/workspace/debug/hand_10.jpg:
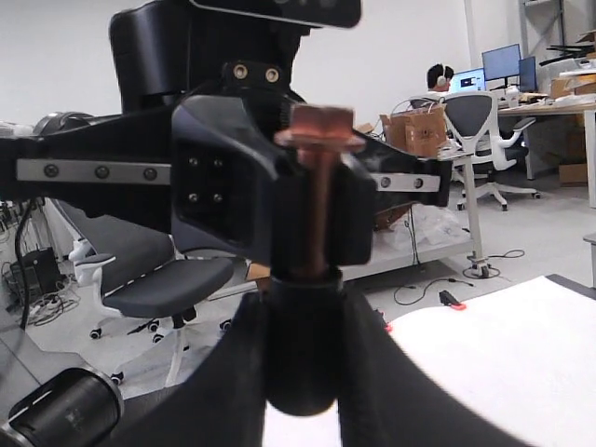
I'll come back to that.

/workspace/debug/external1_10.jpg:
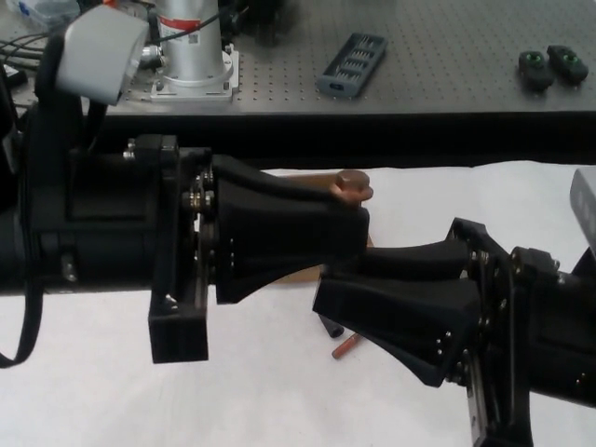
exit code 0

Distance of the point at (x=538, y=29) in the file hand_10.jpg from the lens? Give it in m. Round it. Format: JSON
{"result_m": 5.1}

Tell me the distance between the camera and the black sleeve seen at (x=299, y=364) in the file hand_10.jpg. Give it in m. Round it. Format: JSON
{"result_m": 0.1}

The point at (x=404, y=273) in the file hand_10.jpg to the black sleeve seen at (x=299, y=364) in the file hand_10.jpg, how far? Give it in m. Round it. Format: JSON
{"result_m": 3.0}

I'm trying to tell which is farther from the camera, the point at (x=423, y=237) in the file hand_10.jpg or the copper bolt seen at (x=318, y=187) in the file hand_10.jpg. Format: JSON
{"result": "point at (x=423, y=237) in the file hand_10.jpg"}

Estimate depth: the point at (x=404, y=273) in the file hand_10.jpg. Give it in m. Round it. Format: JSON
{"result_m": 3.0}

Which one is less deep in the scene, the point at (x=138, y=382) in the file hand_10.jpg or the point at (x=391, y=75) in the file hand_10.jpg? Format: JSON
{"result": "point at (x=138, y=382) in the file hand_10.jpg"}

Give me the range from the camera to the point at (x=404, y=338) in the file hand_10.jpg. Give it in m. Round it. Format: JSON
{"result_m": 0.7}

